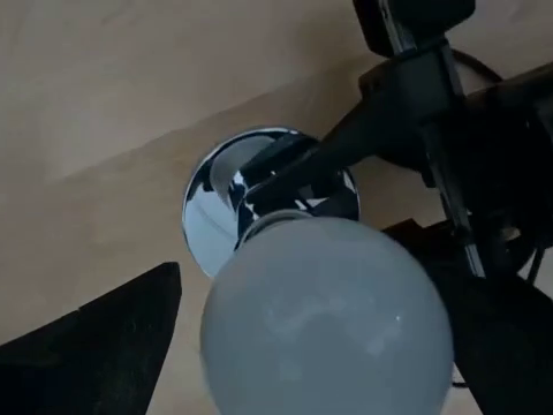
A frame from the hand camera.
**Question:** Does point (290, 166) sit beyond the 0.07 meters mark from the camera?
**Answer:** Yes.

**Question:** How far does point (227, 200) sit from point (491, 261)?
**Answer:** 0.130 meters.

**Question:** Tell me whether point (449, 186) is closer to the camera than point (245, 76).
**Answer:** Yes.

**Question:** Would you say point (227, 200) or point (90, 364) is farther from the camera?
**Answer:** Point (227, 200).

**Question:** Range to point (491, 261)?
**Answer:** 0.151 meters.

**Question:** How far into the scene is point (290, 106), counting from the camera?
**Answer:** 0.220 meters.

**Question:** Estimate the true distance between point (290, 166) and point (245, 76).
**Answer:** 0.076 meters.

